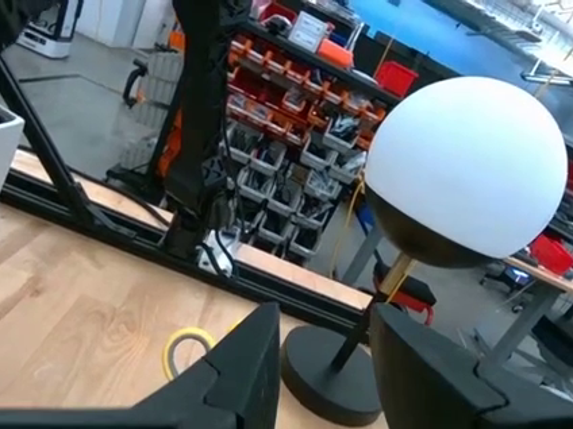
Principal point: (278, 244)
[request] Give the position of the white lamp globe in the camera frame (x right, y down, z forward), in m.
[reply] (0.170, -0.071, 0.399)
